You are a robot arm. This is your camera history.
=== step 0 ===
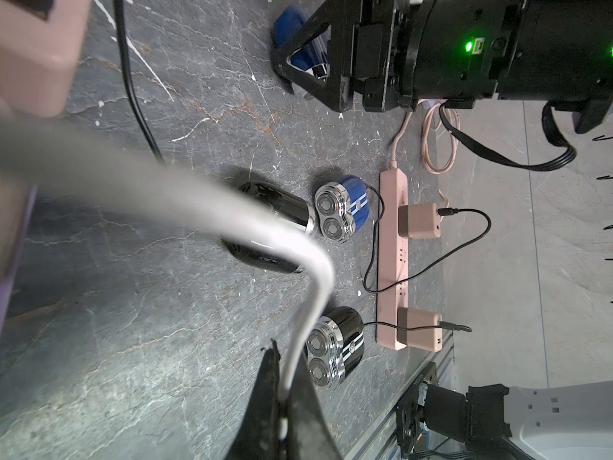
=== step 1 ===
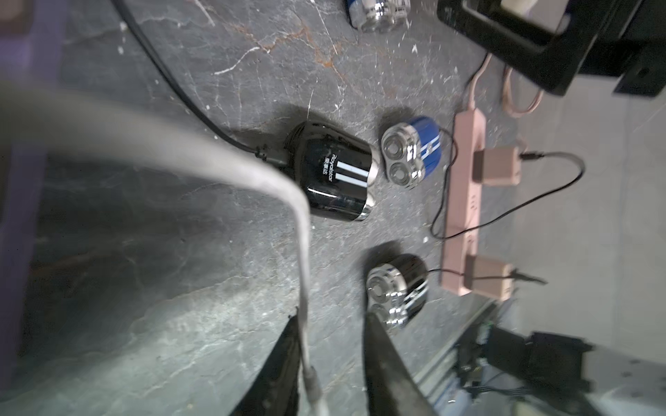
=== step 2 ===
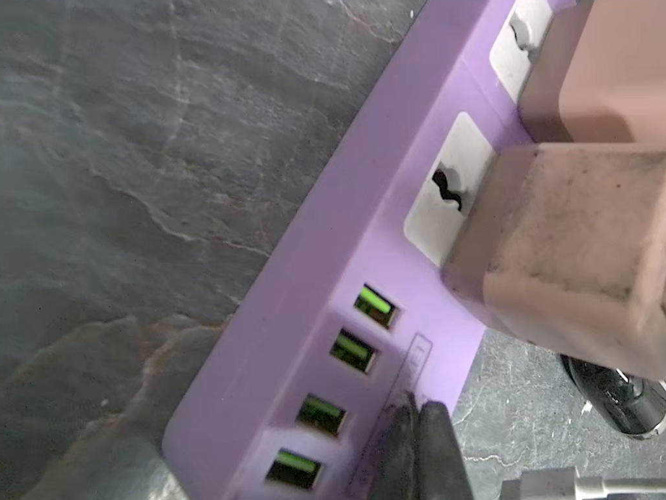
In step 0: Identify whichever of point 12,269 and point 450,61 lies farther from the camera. Point 450,61.
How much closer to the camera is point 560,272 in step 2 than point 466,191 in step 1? 8.7 inches.
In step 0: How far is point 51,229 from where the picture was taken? 4.0 inches.
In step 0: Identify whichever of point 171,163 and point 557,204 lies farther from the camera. Point 557,204.
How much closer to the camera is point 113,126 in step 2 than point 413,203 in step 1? 6.6 inches.
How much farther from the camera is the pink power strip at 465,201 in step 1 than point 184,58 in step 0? 5.8 inches.
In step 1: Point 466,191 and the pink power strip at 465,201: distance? 0.5 inches.
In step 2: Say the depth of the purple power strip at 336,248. 3.7 inches.
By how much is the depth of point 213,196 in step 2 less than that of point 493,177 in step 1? 7.0 inches.
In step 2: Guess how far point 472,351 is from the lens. 4.3 inches.
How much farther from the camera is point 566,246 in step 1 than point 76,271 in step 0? 17.8 inches.
